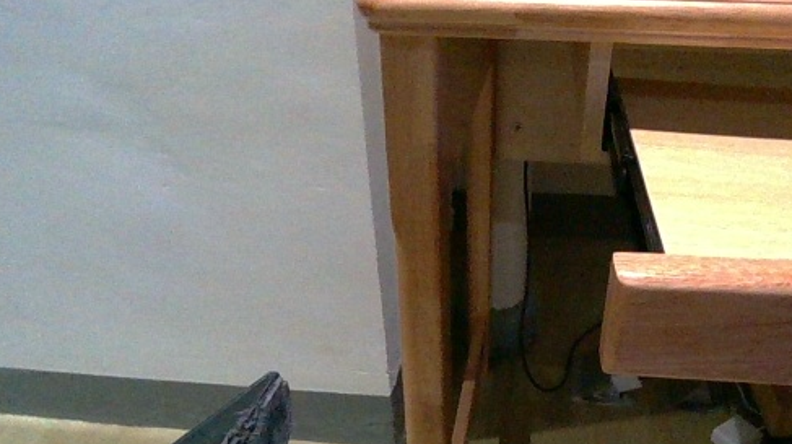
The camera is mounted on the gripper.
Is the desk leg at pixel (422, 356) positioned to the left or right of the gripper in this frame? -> Left.
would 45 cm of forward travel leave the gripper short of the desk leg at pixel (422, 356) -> No.
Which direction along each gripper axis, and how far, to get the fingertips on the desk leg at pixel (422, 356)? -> 6.4 cm left / 26.7 cm down / 35.4 cm forward.
